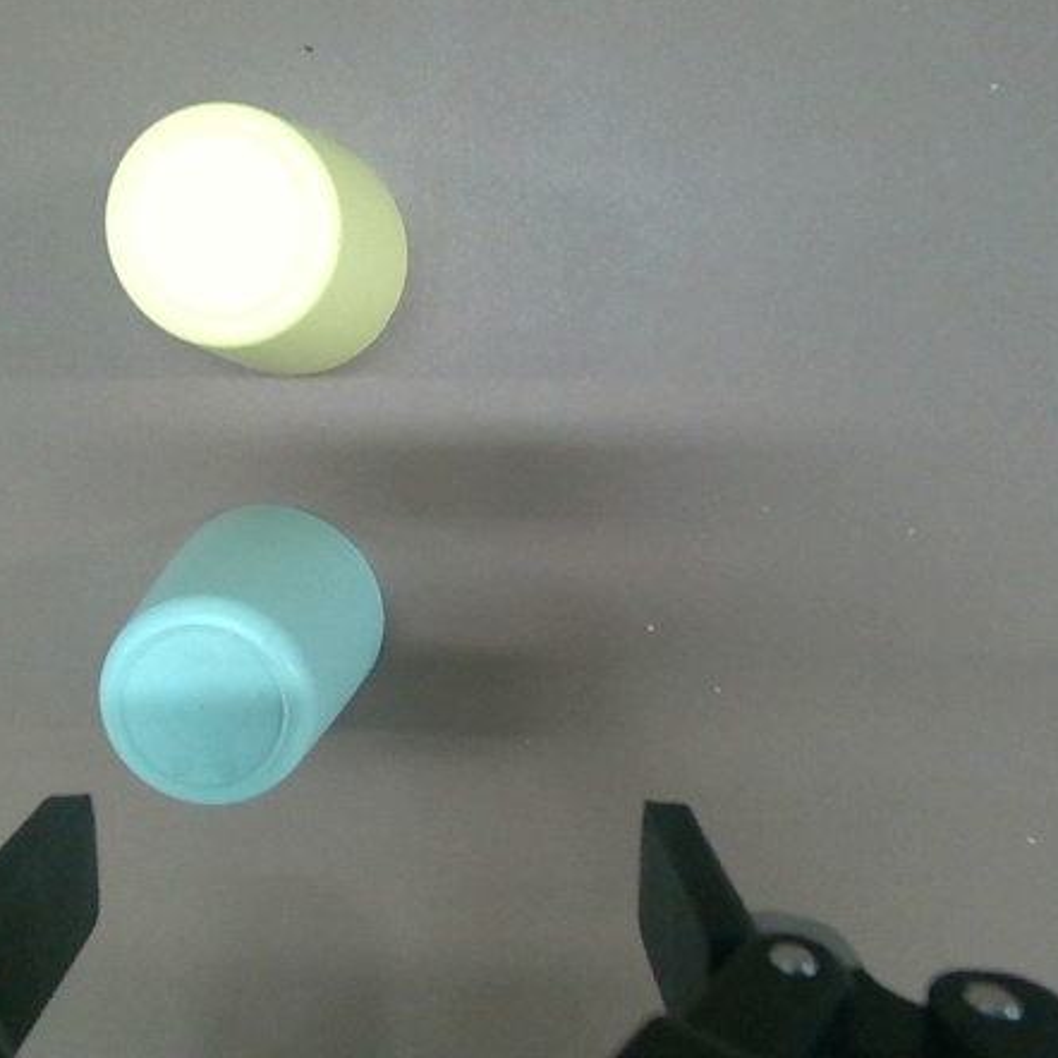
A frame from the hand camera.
will need to grip the yellow cup located at (254,233), how wide is it
[A] 3.7cm
[B] 8.5cm
[C] 13.0cm
[D] 5.6cm
D
Estimate the camera's range to the yellow cup located at (254,233).
[A] 11.5cm
[B] 21.5cm
B
Distance of the light blue cup located at (254,637) from the lens?
[A] 22.9cm
[B] 10.6cm
[C] 49.4cm
A
